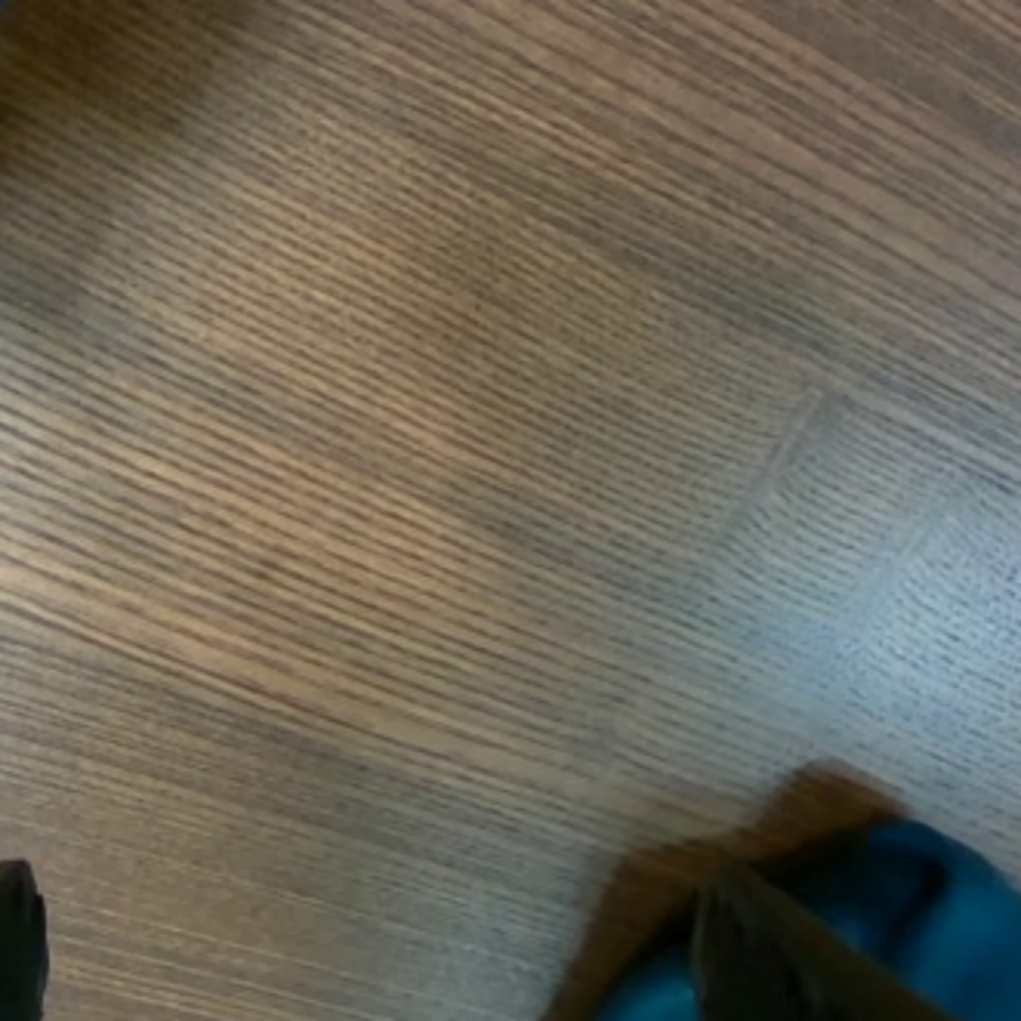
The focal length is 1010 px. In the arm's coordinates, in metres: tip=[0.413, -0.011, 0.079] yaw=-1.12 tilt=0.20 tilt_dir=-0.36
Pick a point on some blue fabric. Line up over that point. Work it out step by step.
Blue fabric: at (914, 899)
Where the gripper would land: (300, 587)
Error right in the image: about 0.130 m
Error up in the image: about -0.072 m
Image right, in the arm's axes = (cos(yaw), sin(yaw)) = (cos(-1.12), sin(-1.12)) = (0.436, -0.900)
Image up, in the arm's axes = (-sin(yaw), cos(yaw)) = (0.900, 0.436)
Move = error right * image right + error up * image up = 0.130 * (0.436, -0.900) + (-0.072) * (0.900, 0.436) = (-0.008, -0.148) m
Goal = tip + move = (0.413, -0.011) + (-0.008, -0.148) = (0.405, -0.159) m
Length of the move = sqrt((-0.008)^2 + (-0.148)^2) = 0.148 m
Lined up before the move (within 0.02 m)? 0.148 >= 0.02, so no
